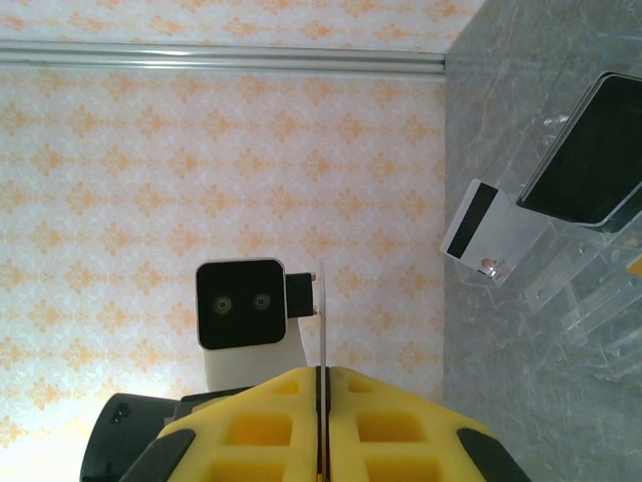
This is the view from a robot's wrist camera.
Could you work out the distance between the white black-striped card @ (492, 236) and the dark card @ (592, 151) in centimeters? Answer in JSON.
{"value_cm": 11.1}
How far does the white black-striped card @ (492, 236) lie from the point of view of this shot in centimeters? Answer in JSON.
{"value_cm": 29.9}
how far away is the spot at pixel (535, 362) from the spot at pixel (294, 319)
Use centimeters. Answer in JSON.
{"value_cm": 30.8}
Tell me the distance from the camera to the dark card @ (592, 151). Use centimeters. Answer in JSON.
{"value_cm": 19.7}
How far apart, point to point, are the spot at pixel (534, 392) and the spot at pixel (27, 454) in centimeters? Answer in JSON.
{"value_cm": 83.3}
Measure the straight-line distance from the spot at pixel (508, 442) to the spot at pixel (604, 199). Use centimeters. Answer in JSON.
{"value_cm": 34.4}
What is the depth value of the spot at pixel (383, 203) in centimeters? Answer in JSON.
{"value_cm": 72.8}
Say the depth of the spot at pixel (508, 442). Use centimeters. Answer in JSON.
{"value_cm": 44.0}
